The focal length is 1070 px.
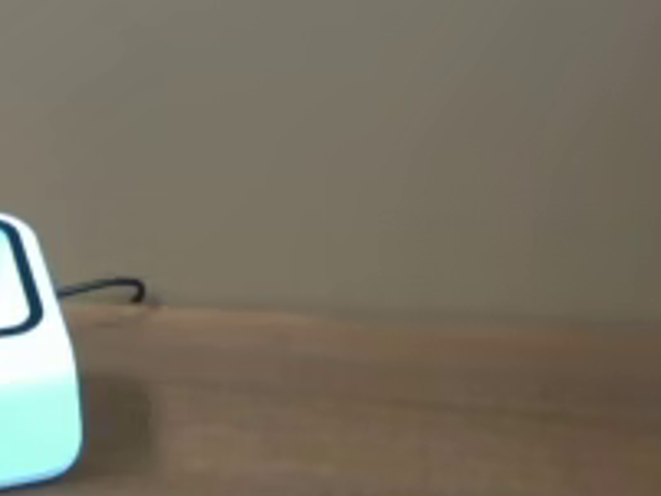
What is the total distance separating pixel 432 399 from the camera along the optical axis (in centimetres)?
54.4

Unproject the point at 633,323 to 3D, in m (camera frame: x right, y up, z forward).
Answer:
(0.168, -0.045, 0.638)

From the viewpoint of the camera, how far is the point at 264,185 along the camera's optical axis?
0.612 meters

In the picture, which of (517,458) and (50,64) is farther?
(50,64)

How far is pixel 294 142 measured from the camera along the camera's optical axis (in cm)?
60.4

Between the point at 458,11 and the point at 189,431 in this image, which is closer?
the point at 189,431

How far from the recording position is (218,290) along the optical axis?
0.637 meters

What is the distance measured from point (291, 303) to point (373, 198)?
80mm

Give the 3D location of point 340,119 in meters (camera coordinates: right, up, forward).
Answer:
(0.003, 0.069, 0.599)

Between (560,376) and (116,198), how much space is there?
0.864 feet

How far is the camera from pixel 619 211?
619mm

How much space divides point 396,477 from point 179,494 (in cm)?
9.6

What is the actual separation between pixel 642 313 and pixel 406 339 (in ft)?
0.459

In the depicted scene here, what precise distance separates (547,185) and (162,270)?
22.2cm

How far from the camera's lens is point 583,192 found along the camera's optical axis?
61.4 cm

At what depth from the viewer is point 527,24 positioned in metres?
0.581

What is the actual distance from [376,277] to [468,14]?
15.4 centimetres

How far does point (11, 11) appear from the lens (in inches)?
22.69

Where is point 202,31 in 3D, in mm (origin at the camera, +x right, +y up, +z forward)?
(-71, 116, 581)

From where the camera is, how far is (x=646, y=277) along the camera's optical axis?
633mm

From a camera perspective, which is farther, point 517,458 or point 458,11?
point 458,11
